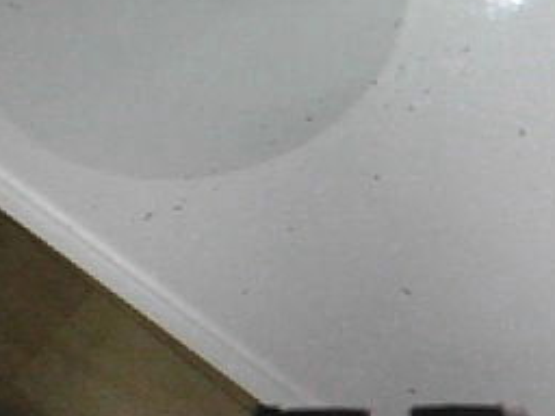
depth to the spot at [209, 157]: 0.331 m
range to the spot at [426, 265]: 0.313 m
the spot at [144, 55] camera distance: 0.344 m
